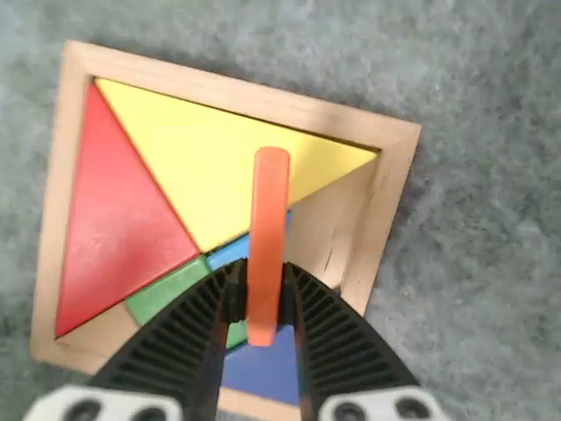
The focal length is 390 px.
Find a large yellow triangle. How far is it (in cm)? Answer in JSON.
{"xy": [219, 140], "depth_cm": 13.7}
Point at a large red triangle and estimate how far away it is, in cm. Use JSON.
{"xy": [114, 228], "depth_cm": 14.9}
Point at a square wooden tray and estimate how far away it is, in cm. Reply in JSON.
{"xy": [386, 210], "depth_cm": 13.7}
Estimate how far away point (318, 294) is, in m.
0.113
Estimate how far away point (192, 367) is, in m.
0.084
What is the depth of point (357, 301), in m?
0.145
